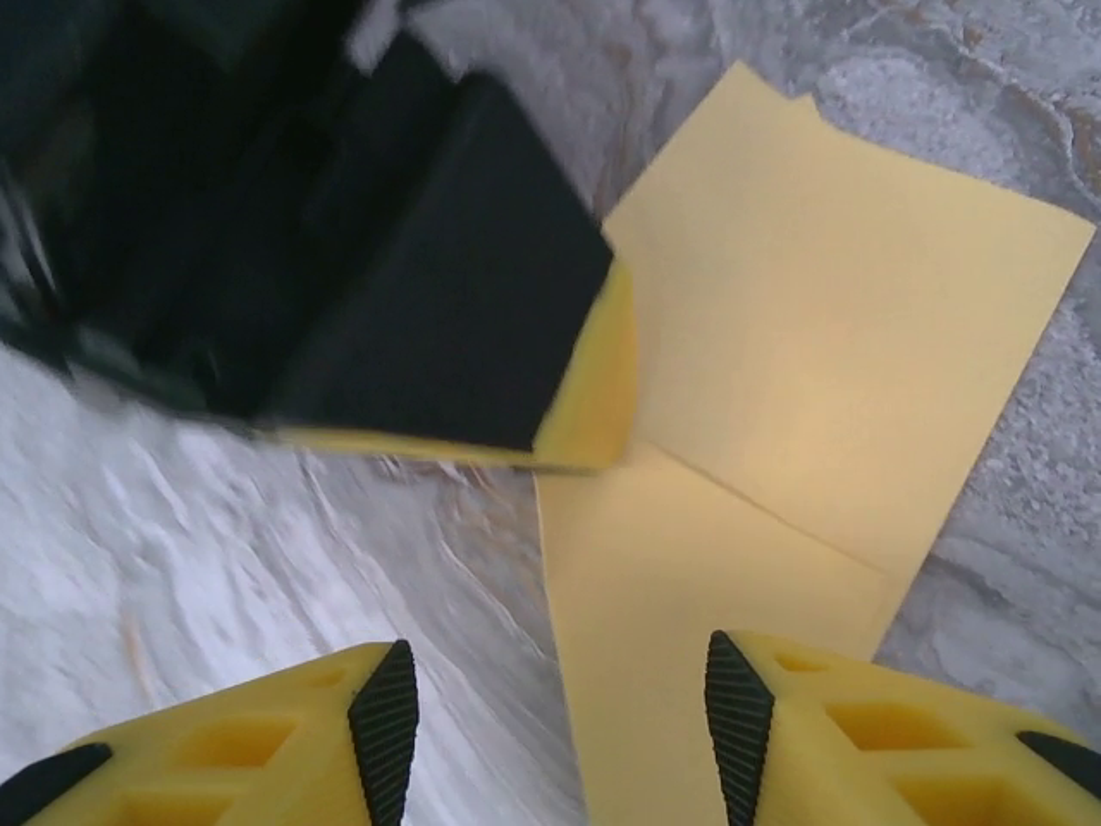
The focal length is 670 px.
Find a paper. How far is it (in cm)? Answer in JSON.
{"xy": [847, 300], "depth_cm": 15.5}
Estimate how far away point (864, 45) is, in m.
0.177
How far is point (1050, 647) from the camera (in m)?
0.125
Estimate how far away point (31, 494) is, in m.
0.178
